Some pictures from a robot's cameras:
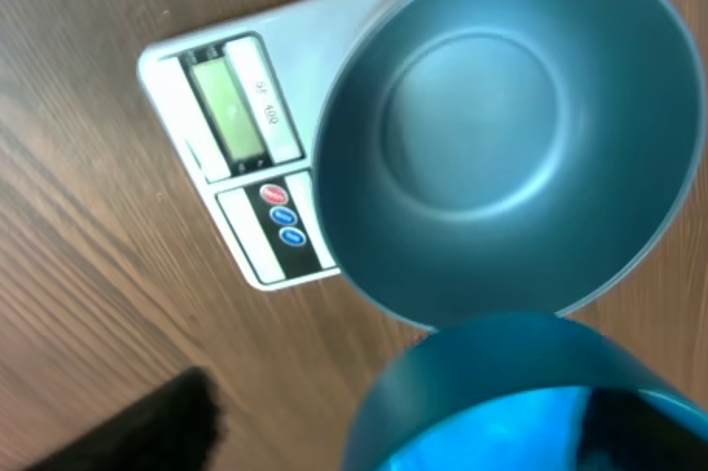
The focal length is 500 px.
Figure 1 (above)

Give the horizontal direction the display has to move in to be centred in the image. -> Right
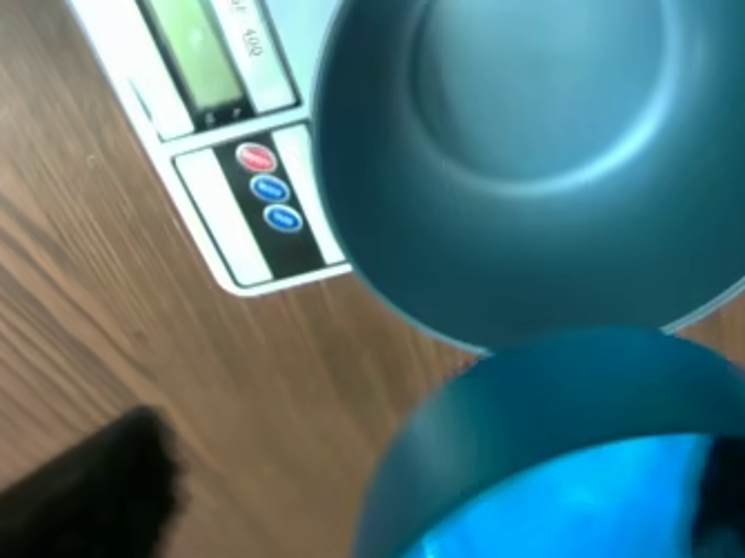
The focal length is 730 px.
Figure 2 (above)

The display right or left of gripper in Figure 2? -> Left
